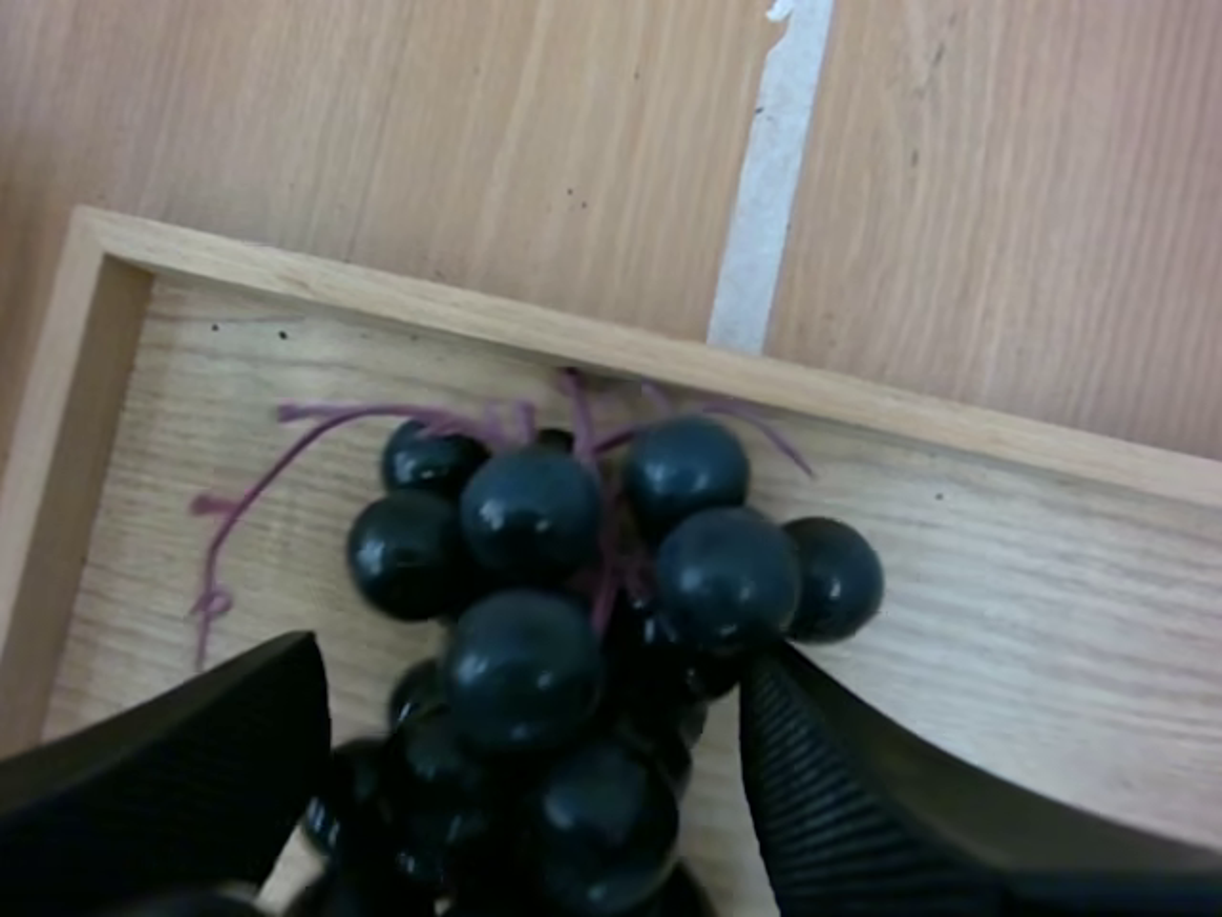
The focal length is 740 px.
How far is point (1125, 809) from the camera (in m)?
0.143
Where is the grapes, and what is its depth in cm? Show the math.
Location: (571, 614)
Edge pixels: (514, 592), (531, 751)
Apparent span = √((531 - 514)² + (751 - 592)²) = 160 px
Actual span ≈ 1.9 cm
Distance from the camera = focal length · actual span / apparent span = 740 · 1.9 / 160 = 8.8 cm
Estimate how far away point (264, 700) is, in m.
0.097
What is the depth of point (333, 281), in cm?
13.8
